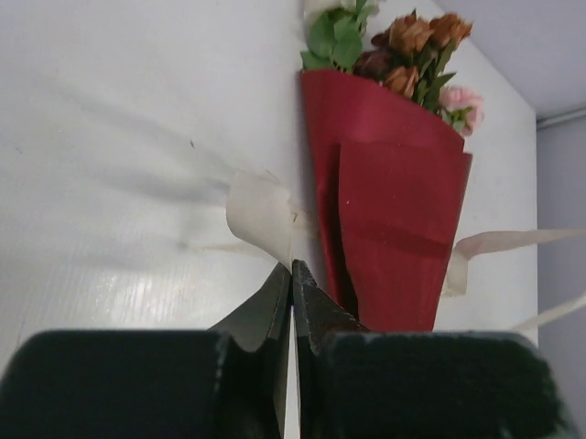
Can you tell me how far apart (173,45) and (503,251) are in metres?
0.655

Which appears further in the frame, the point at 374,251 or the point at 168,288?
the point at 374,251

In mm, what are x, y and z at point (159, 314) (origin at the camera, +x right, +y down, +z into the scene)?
(-112, 75, 300)

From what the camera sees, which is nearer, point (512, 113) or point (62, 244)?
point (62, 244)

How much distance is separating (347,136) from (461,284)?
0.347 m

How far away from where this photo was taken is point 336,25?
0.407 meters

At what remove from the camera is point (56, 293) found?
260 millimetres

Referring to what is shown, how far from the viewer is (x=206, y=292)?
32.3 centimetres

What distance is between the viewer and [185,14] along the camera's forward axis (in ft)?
1.091

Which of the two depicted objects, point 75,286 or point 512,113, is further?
point 512,113

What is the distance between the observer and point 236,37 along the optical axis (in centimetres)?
36.2

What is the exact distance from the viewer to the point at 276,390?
5.2 centimetres

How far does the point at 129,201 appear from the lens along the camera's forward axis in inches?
11.48

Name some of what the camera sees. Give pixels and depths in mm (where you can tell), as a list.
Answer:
- ribbon (261, 210)
- paper (394, 230): 398 mm

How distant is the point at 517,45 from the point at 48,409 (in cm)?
93.8

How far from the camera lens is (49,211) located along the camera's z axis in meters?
0.260

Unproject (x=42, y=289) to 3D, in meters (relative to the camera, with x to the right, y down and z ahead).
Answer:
(-0.180, 0.047, 0.255)

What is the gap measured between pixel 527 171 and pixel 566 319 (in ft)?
1.099
